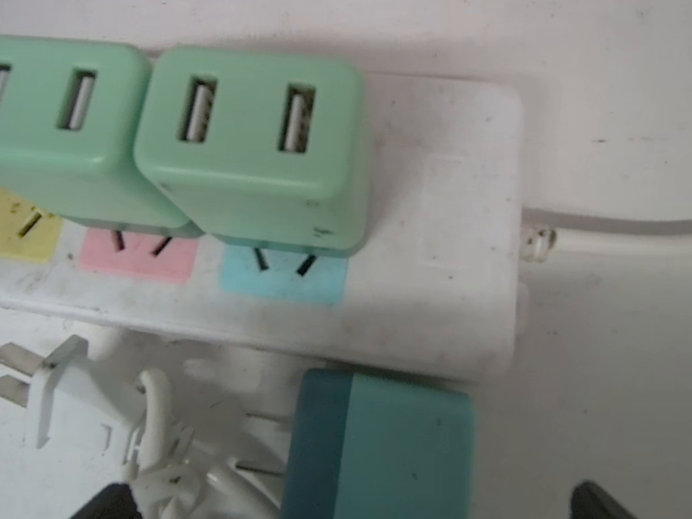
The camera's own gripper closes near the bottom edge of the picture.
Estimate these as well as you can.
(1) am I lined up on the green adapter @ column 39, row 111 to within 4 cm
(Y/N)
Solution: N
(2) How much space is there between your fingertips and the dark teal plug @ column 383, row 437?
Solution: about 2.0 cm
(3) remaining fingertip advance to the green adapter @ column 39, row 111?
Solution: about 2.6 cm
